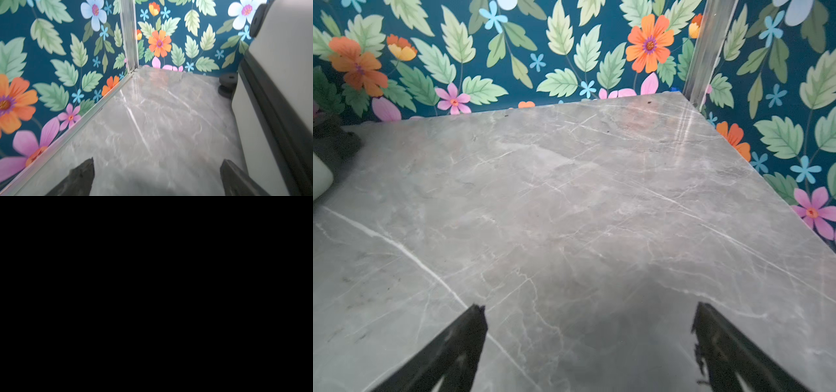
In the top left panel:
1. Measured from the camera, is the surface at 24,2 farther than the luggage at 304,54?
Yes
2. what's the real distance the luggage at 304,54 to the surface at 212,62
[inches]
13.4 in or so.
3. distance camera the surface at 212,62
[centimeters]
Maybe 44.3 cm.
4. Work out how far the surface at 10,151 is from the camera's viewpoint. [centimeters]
I'd estimate 23.5 cm.
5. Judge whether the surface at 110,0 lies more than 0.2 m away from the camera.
Yes
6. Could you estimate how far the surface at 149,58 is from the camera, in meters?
The surface at 149,58 sits about 0.514 m away.
